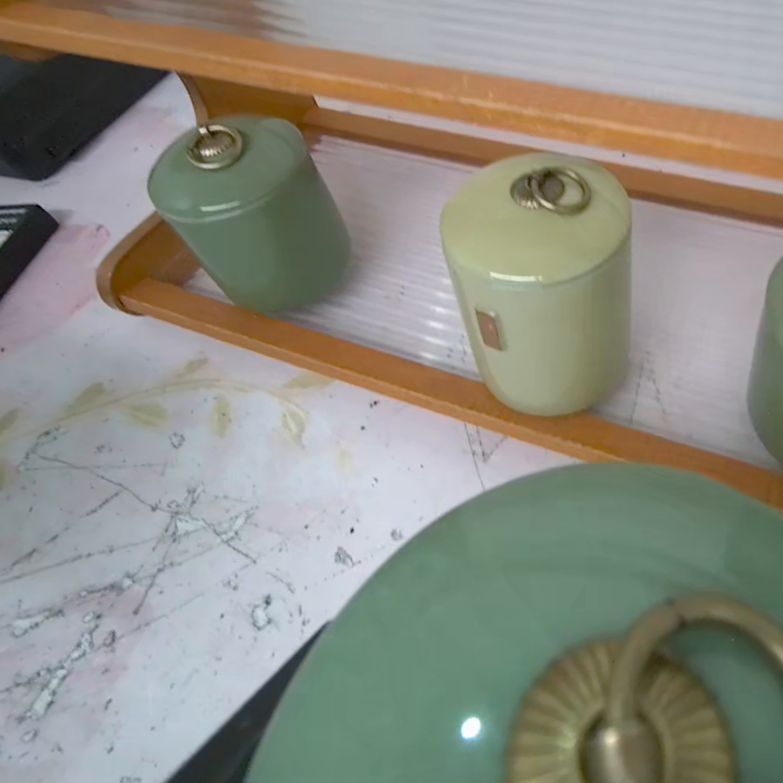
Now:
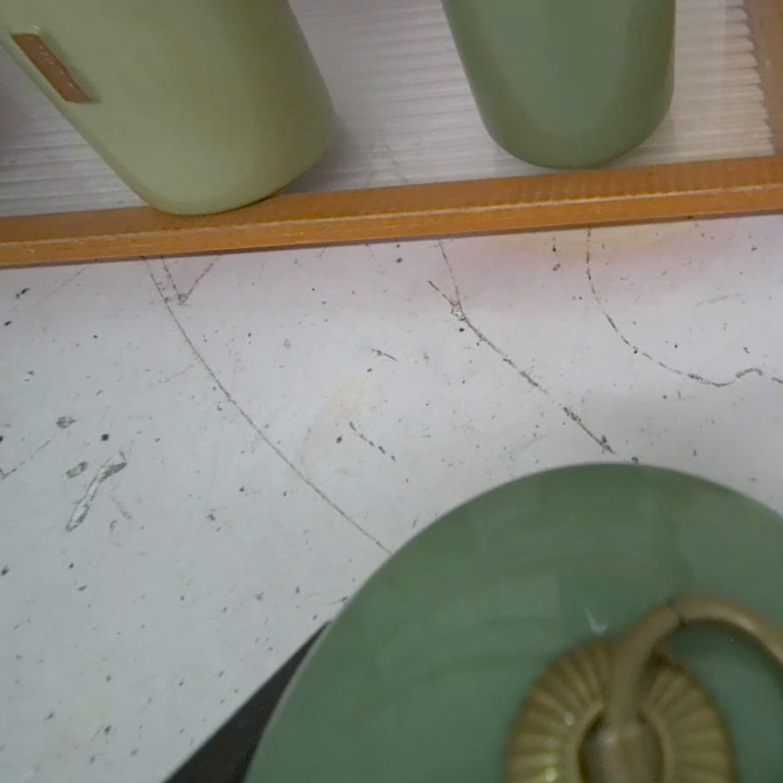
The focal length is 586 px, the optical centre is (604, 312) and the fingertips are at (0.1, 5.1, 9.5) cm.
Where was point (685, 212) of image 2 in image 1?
out of view
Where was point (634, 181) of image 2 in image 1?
out of view
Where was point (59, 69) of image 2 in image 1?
[490, 334]
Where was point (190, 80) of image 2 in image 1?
[561, 352]
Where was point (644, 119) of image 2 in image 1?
out of view
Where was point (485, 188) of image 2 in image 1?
[740, 472]
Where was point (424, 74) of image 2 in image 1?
[697, 307]
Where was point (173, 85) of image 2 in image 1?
[551, 354]
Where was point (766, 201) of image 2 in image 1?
out of view
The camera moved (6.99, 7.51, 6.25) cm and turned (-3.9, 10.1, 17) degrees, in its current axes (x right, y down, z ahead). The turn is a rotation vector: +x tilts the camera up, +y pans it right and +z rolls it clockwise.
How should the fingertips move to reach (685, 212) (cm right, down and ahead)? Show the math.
Same point in image 1: out of view, so can't triangulate
Estimated depth ≈ 19.6 cm
Right of the camera ≈ 2.7 cm
Down from the camera ≈ -3.1 cm
From the fingertips = (right, down, depth) − fingertips = (2.7, -3.1, 19.6) − (0.1, 5.1, 9.5) = (2.6, -8.2, 10.1) cm
Between the fingers? no
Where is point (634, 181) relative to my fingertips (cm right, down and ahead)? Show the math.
Same point in image 1: out of view, so can't triangulate
Estimated depth ≈ 19.7 cm
Right of the camera ≈ 1.0 cm
Down from the camera ≈ -4.1 cm
From the fingertips = (right, down, depth) − fingertips = (1.0, -4.1, 19.7) − (0.1, 5.1, 9.5) = (0.9, -9.2, 10.2) cm
Between the fingers? no
